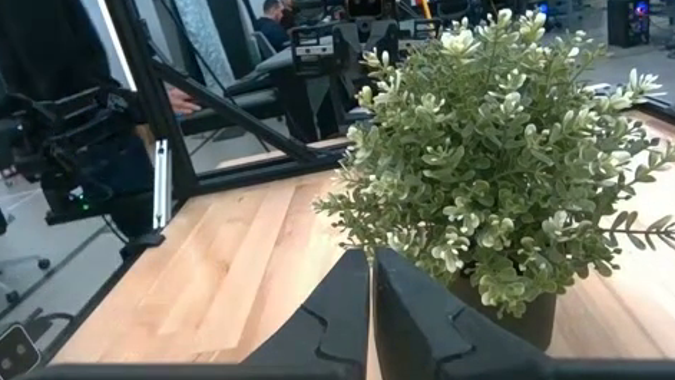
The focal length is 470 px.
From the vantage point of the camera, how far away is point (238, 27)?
5476mm

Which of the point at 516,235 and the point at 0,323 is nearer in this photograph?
the point at 516,235

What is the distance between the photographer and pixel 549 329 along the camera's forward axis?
1.039 feet

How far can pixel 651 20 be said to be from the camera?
15.045ft

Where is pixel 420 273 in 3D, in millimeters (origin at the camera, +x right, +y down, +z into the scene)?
(16, 16, 90)

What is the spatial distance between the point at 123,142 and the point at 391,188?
74.1cm

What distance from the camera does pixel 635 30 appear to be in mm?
4554

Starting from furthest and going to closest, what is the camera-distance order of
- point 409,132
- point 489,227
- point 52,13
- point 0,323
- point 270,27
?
point 270,27, point 0,323, point 52,13, point 409,132, point 489,227

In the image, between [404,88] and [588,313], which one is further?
[588,313]

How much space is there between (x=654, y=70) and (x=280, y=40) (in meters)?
3.371

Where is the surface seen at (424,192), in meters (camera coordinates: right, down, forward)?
(0.044, 0.001, 0.237)

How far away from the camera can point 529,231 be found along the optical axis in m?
0.222

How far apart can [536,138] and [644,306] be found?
206 mm

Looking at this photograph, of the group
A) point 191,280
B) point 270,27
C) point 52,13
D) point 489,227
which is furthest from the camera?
point 270,27

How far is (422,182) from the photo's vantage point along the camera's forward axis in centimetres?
23.8

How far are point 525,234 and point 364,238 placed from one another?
0.088 meters

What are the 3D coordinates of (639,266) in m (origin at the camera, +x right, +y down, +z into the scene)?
(0.244, 0.061, 0.379)

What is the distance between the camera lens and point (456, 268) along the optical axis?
216 mm

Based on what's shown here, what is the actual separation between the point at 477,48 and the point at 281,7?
16.411 ft

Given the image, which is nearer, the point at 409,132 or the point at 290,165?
the point at 409,132

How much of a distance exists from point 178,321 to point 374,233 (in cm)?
28.2

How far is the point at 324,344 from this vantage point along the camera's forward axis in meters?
0.062

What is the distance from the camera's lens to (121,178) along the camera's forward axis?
842mm
